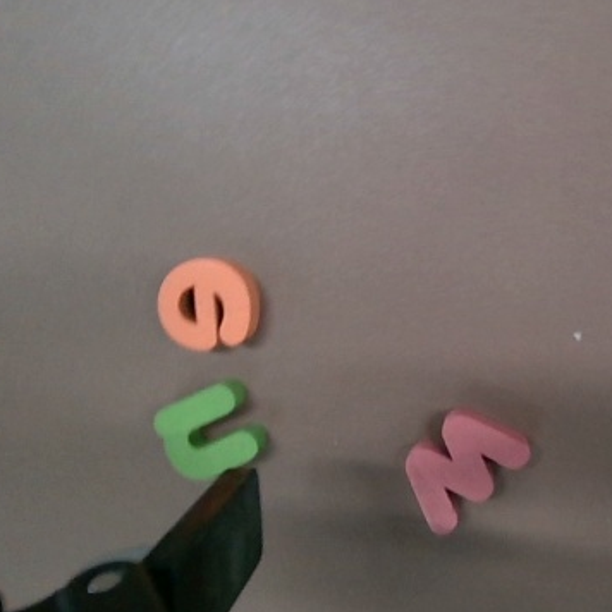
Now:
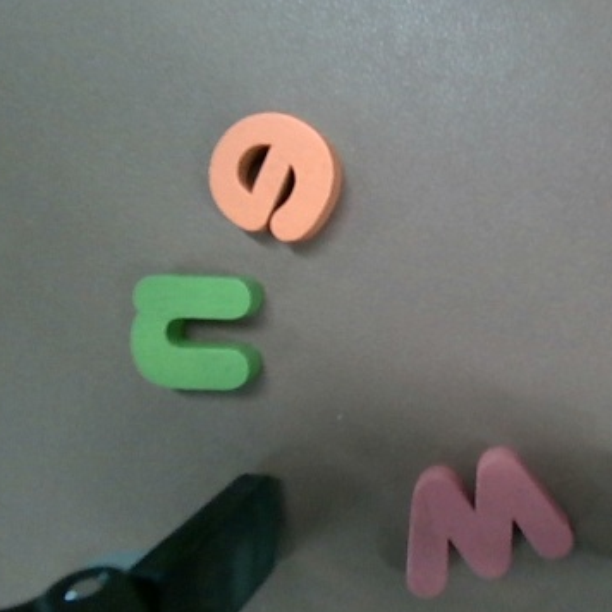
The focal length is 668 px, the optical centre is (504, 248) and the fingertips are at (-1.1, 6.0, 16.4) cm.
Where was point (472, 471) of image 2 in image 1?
[440, 436]
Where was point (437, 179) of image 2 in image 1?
[322, 248]
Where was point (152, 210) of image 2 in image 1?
[139, 366]
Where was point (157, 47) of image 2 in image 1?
[86, 253]
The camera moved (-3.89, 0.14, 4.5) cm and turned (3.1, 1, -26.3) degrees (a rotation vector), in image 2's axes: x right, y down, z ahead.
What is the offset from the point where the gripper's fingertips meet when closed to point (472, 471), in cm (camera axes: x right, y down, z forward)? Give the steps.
Match in image 1: (440, 436)
Lens distortion: small
Without the rotation = (440, 436) rotated by (-3.1, -1, 26.3) degrees = (341, 423)
Parallax in x = 341 - 472 = -131 px
Pixels from centre = 341 - 504 = -163 px
Depth = (focal length * move right - pixels from centre * move ahead) / parallax = (668 * (-3.89) - (-163) * 4.5) / (-131) = (-2598.52 - (-733.5)) / (-131) = -1865.02 / (-131) = 14.2 cm
Right of the camera = (x - centre x) * depth / focal length = (472 - 504) * 14.2 / 668 = -0.7 cm
Down from the camera = (y - centre y) * depth / focal length = (471 - 248) * 14.2 / 668 = 4.7 cm
Offset = (right, down, depth) - fingertips = (-0.7, 4.7, 14.2) - (-1.1, 6.0, 16.4) = (0.4, -1.3, -2.2) cm
Would the fingertips close on that exact spot? maybe
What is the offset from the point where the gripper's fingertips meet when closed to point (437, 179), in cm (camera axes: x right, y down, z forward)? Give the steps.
Match in image 1: (322, 248)
Lens distortion: small
Without the rotation = (322, 248) rotated by (-3.1, -1, 26.3) degrees = (321, 199)
Parallax in x = 321 - 437 = -116 px
Pixels from centre = 321 - 504 = -183 px
Depth = (focal length * move right - pixels from centre * move ahead) / parallax = (668 * (-3.89) - (-183) * 4.5) / (-116) = (-2598.52 - (-823.5)) / (-116) = -1775.02 / (-116) = 15.3 cm
Right of the camera = (x - centre x) * depth / focal length = (437 - 504) * 15.3 / 668 = -1.5 cm
Down from the camera = (y - centre y) * depth / focal length = (179 - 248) * 15.3 / 668 = -1.6 cm
Offset = (right, down, depth) - fingertips = (-1.5, -1.6, 15.3) - (-1.1, 6.0, 16.4) = (-0.4, -7.6, -1.1) cm
Would the fingertips close on that exact spot? no
